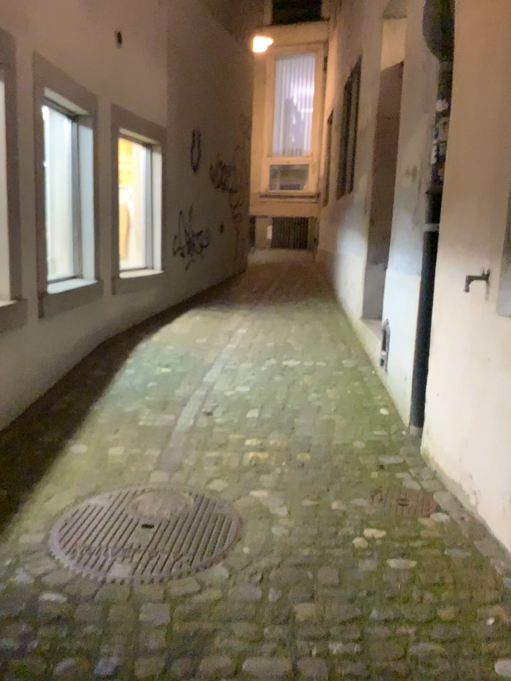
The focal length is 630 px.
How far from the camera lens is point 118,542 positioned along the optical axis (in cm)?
227

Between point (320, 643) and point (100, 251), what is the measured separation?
3714 mm

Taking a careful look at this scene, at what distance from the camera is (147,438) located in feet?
10.6

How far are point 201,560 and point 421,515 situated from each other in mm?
909

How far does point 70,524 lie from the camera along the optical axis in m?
2.39

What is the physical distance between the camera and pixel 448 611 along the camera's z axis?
1.94 metres

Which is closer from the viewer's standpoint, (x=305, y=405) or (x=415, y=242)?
(x=415, y=242)

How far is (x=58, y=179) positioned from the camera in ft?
14.5

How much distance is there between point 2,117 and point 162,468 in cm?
191

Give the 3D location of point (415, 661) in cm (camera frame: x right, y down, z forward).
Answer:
(43, 87, 173)

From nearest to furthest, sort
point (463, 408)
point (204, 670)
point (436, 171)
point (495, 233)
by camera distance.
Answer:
1. point (204, 670)
2. point (495, 233)
3. point (463, 408)
4. point (436, 171)

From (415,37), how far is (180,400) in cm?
239

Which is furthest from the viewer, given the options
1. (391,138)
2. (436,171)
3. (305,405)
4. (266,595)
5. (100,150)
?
(100,150)

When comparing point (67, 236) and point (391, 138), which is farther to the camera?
point (67, 236)

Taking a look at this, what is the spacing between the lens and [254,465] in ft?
9.67

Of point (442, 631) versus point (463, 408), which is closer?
point (442, 631)

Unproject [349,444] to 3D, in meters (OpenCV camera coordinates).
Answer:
(0.47, 0.52, 3.19)

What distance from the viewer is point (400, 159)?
372 centimetres

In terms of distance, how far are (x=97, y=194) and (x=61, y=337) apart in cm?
132

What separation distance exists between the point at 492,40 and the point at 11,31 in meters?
2.27

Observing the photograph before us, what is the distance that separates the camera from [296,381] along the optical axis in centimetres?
411

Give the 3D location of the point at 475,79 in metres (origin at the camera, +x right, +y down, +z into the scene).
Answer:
(0.84, -1.00, 2.45)

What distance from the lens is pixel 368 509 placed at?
2.54 metres
